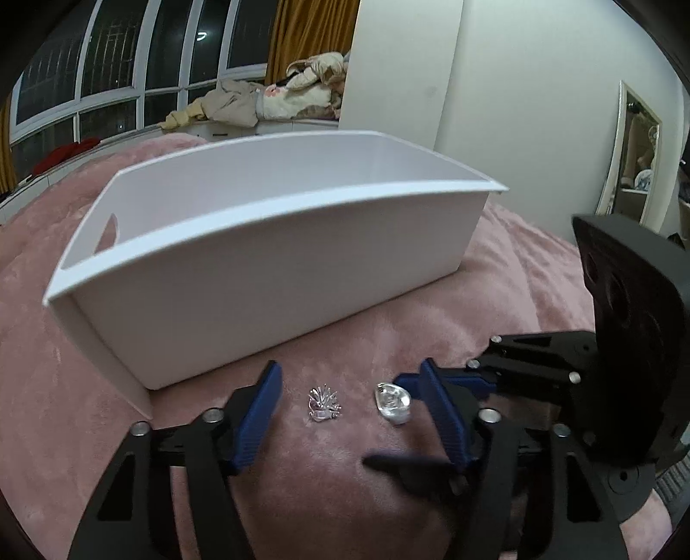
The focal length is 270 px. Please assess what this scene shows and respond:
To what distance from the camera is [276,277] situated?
0.398 ft

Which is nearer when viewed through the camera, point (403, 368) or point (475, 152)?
point (403, 368)

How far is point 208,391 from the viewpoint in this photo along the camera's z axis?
0.422 ft

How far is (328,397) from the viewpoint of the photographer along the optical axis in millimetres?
137

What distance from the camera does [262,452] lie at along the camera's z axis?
107 millimetres

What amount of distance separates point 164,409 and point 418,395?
144 millimetres

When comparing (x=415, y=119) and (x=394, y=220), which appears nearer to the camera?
(x=394, y=220)

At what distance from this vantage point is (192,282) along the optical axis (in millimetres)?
95

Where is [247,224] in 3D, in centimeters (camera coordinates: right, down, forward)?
(-3.6, -2.6, 8.7)

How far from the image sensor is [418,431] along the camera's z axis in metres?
0.126

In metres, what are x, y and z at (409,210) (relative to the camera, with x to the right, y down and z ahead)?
(0.034, -0.048, 0.138)

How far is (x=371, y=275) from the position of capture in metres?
0.165

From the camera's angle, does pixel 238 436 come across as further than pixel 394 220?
No

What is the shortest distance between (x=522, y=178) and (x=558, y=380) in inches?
43.44

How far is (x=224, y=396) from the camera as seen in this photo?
5.03 inches

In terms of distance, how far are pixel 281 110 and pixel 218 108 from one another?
1.428ft

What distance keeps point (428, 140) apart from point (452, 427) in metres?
1.010

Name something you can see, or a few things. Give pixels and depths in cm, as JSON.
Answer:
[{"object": "pink bed blanket", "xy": [495, 327], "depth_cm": 18.6}, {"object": "spiky brooch", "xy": [324, 402], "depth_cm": 13.4}, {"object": "white bin", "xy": [268, 275], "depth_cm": 11.8}]
